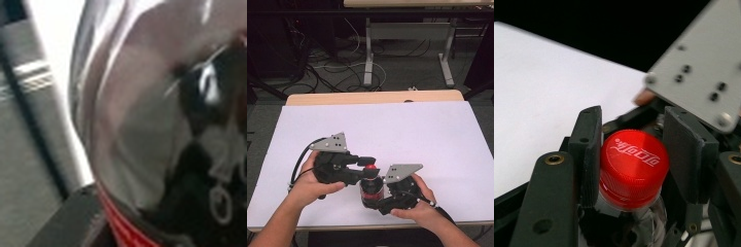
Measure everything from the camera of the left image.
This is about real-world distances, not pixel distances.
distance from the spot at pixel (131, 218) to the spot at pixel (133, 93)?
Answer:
In the real scene, the spot at pixel (131, 218) and the spot at pixel (133, 93) are separated by 1.5 cm, point to point.
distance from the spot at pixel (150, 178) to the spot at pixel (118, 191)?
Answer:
In the real scene, the spot at pixel (150, 178) and the spot at pixel (118, 191) are separated by 0.6 cm, point to point.
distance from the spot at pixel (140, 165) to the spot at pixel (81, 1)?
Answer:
In the real scene, the spot at pixel (140, 165) and the spot at pixel (81, 1) are separated by 32.2 cm, point to point.
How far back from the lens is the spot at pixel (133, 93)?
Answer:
From where the picture was taken, the spot at pixel (133, 93) is about 6.7 cm away.
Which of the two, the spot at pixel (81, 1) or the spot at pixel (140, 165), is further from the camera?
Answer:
As for the spot at pixel (81, 1) and the spot at pixel (140, 165), the farther away is the spot at pixel (81, 1).
